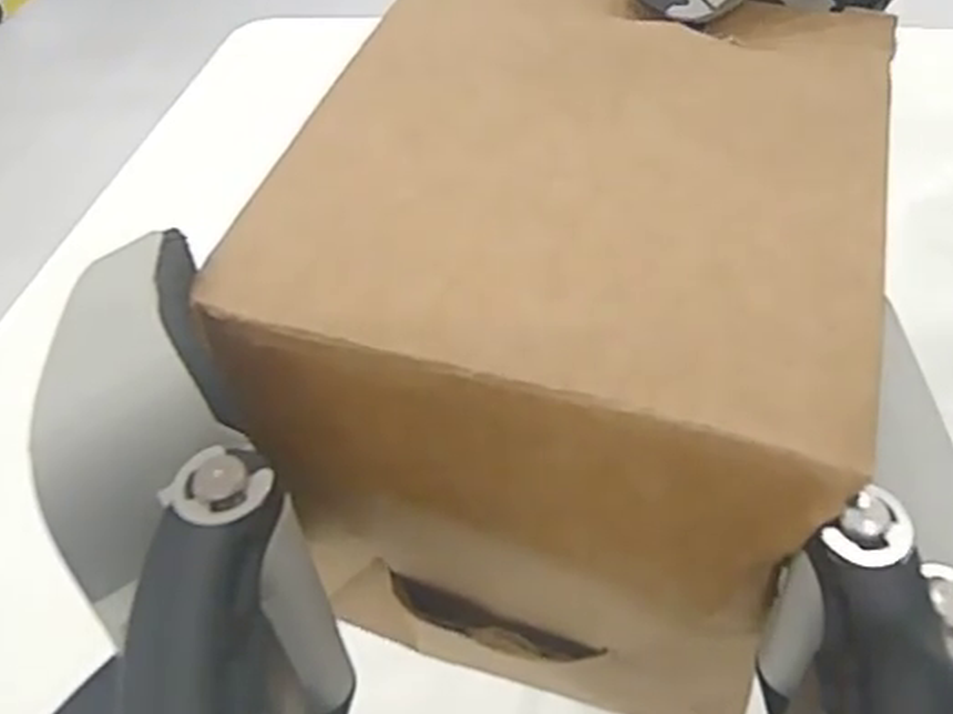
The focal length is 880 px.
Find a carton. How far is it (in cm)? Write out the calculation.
Position in the image: (567, 237)
Opposite edges: (200, 275), (876, 388)
Span in pixels = sqrt((876 - 200)^2 + (388 - 275)^2) = 685 px
Real span: about 7.5 cm
Distance from the camera = focal length * real span / span in pixels = 880 * 7.5 / 685 = 9.6 cm
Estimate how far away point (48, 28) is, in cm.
224.9
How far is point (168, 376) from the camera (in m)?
0.090
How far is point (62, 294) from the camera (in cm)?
47.1
